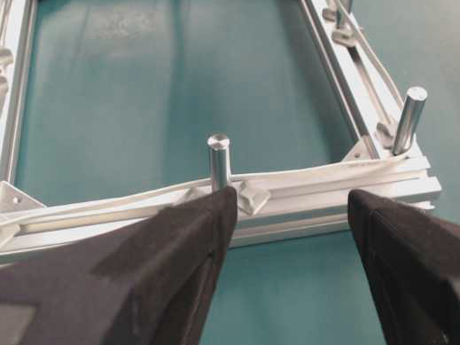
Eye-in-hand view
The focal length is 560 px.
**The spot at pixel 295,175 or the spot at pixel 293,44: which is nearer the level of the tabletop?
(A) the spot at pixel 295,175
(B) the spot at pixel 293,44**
B

